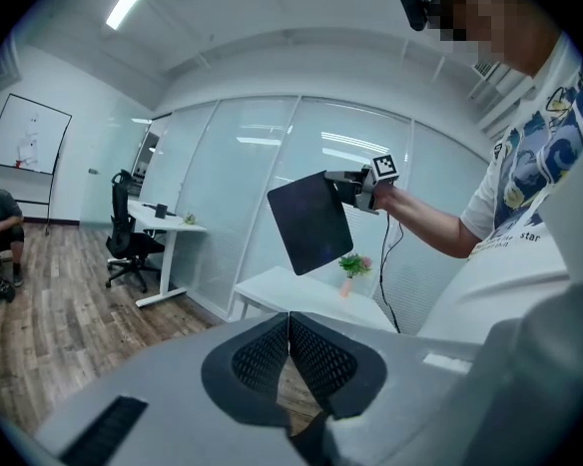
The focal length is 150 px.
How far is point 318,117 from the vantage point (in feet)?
4.154

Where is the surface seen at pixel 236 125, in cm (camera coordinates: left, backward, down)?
(62.9, -146.1, -123.4)

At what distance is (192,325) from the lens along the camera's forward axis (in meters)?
1.130

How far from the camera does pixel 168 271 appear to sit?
122.3 cm

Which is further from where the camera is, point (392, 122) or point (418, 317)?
point (392, 122)

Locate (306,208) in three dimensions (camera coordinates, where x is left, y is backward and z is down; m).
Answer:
(-0.043, -0.411, -0.069)

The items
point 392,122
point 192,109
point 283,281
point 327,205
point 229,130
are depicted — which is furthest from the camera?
point 192,109

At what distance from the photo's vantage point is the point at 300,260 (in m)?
0.423

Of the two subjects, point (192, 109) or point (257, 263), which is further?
point (192, 109)

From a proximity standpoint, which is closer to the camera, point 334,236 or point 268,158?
point 334,236

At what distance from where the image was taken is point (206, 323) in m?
1.235

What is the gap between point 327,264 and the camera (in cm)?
119.7

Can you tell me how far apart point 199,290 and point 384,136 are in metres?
2.476

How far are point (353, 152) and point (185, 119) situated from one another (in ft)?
8.129

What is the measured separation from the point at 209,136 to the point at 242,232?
132.0 cm

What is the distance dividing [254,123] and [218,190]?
82.7cm

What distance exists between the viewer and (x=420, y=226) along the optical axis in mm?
338

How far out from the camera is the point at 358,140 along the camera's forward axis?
1.179 meters

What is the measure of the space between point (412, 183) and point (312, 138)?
97.3 centimetres

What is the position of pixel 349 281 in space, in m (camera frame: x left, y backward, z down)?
(-0.412, -1.000, 0.345)

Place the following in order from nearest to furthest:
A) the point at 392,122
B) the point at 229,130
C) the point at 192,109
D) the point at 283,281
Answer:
1. the point at 283,281
2. the point at 392,122
3. the point at 229,130
4. the point at 192,109

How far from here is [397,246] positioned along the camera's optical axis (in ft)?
3.513

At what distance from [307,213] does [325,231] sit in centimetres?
7.2
